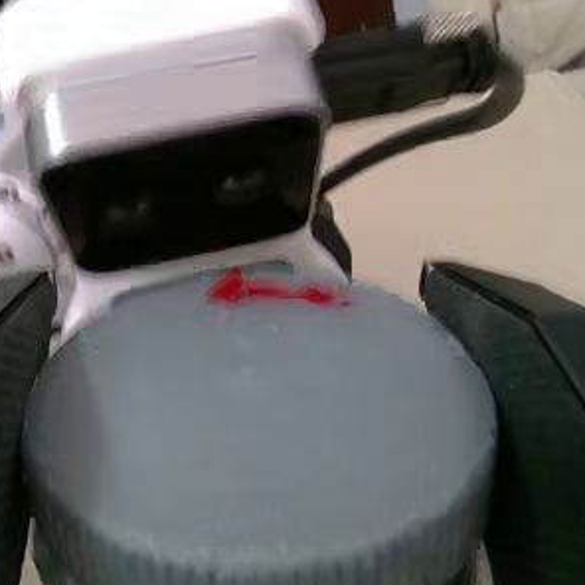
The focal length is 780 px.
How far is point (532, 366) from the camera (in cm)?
7.4
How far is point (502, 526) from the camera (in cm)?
7.9
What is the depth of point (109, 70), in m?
0.104
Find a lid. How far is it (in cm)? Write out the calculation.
Location: (261, 445)
Edge pixels: (26, 455), (493, 455)
Size in the image = 493 − 26 = 467 px
Physical size ≈ 4.3 cm
Distance = focal length × physical size ÷ size in the image = 780 × 4.3 ÷ 467 = 7.2 cm
